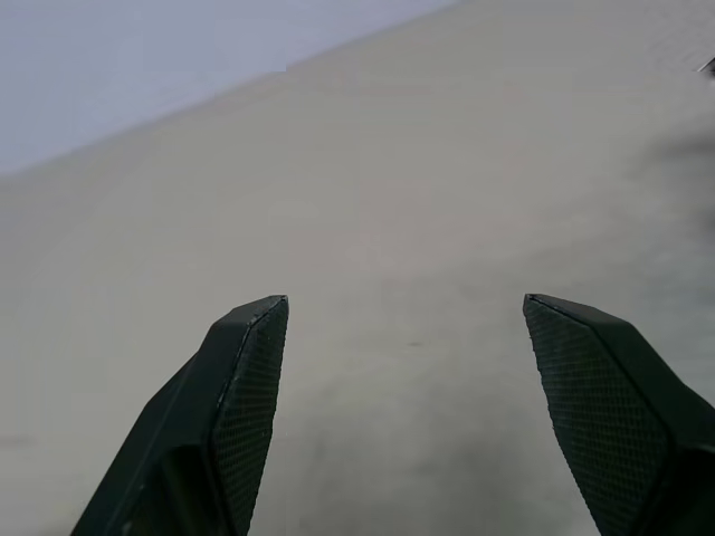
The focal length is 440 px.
In this image, is the surface at (236, 385) over 2.7 centimeters away from the camera? Yes.
Give the range difference of the surface at (270, 363) relative to the surface at (203, 398). Around 2.1 centimeters.
please estimate depth for the surface at (254, 334) Around 7.7 centimeters.
Checking: how far is the surface at (565, 424) from my camera right now? Around 8.4 centimeters.
Distance of the surface at (685, 410) from the lens? Around 6.0 centimeters.
